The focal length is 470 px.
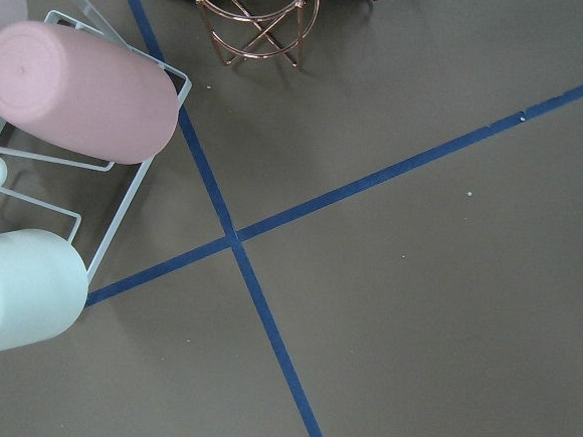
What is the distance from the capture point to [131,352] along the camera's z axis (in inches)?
15.25

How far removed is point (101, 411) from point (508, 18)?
1.558 feet

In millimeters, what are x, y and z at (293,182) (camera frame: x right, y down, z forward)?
(1, -30, 393)

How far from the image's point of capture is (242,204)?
1.286 feet

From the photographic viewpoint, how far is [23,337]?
260mm

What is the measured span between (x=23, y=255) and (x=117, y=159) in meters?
0.088

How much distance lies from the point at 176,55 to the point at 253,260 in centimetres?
18.6

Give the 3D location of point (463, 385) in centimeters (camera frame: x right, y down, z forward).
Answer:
(14.1, 13.7, 38.4)

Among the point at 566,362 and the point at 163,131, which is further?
the point at 566,362

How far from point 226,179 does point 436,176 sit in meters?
0.176

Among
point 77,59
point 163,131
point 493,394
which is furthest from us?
point 493,394

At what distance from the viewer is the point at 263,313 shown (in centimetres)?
38.8

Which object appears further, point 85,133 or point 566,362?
point 566,362

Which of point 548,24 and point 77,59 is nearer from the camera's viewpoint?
point 77,59

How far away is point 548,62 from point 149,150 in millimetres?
334

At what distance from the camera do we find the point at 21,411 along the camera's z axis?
0.386m

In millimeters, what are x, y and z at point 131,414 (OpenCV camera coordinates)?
(-133, 162, 385)

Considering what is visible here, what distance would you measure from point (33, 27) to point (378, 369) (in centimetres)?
33.5

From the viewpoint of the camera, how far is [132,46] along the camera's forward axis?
399 millimetres

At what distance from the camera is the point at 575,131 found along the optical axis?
39.3cm

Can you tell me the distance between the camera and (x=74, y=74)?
24.3cm

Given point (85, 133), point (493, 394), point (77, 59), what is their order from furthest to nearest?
point (493, 394)
point (85, 133)
point (77, 59)

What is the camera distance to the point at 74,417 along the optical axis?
15.17 inches
